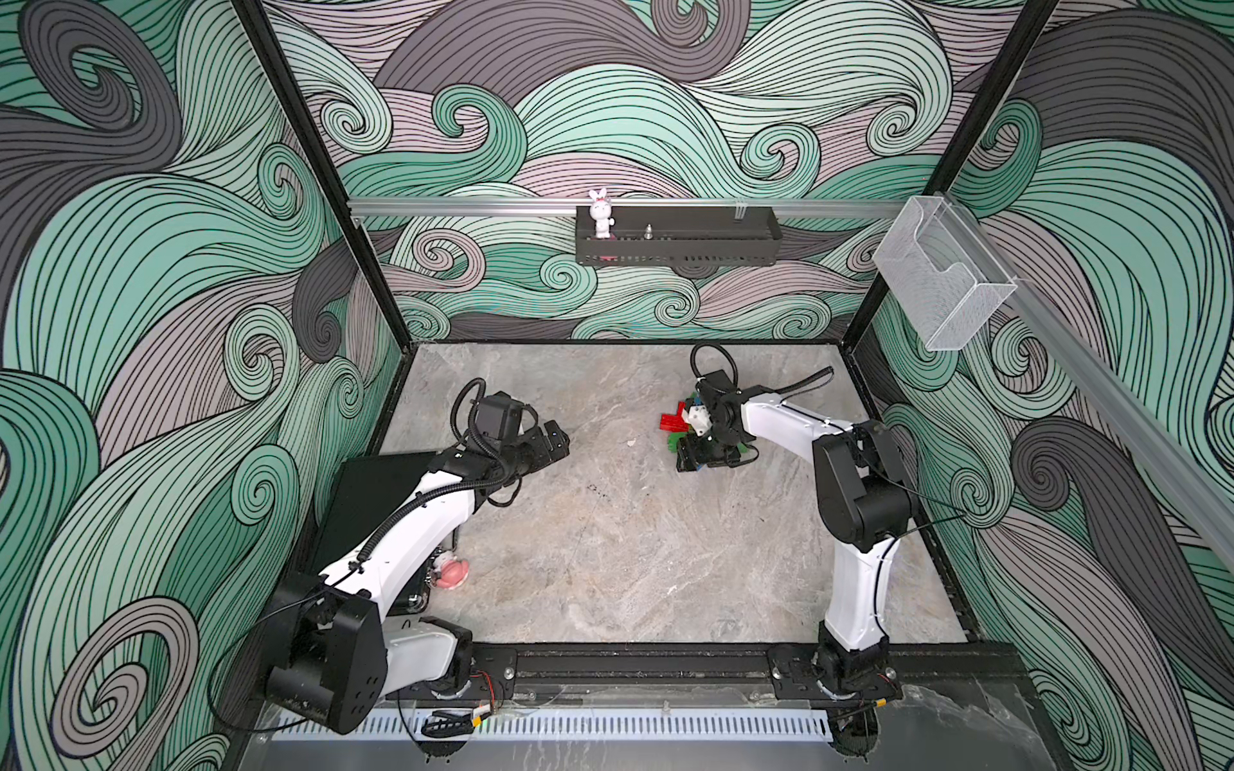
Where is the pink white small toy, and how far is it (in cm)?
(448, 572), 82.7 cm
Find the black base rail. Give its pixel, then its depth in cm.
(877, 664), 65.2 cm
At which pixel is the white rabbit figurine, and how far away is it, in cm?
(600, 210), 90.7 cm
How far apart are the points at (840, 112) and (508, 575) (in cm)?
104.2
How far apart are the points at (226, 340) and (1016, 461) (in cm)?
126.8
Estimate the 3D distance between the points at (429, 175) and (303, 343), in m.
0.41
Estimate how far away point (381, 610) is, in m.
0.43
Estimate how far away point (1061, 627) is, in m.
0.70
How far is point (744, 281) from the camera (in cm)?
114.7
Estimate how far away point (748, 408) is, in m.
0.71
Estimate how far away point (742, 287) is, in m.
1.16
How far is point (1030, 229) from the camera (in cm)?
75.0
